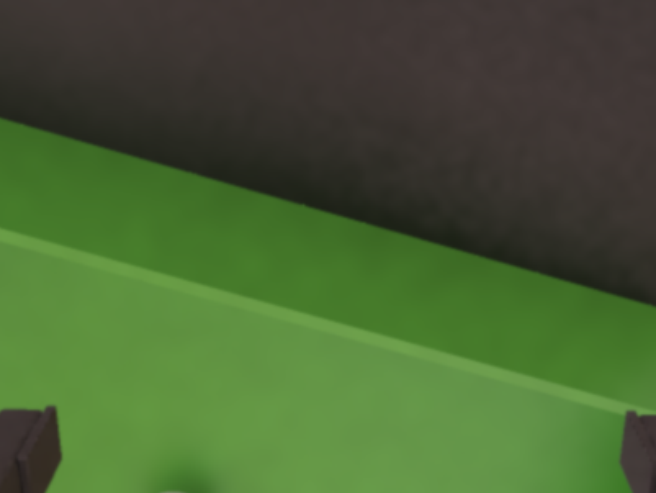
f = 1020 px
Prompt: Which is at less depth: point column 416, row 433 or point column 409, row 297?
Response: point column 409, row 297

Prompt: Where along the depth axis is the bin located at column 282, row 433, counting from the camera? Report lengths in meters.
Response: 0.305

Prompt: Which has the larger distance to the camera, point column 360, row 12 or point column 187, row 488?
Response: point column 187, row 488

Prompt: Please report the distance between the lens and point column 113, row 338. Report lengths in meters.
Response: 0.299

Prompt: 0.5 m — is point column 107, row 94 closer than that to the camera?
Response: yes

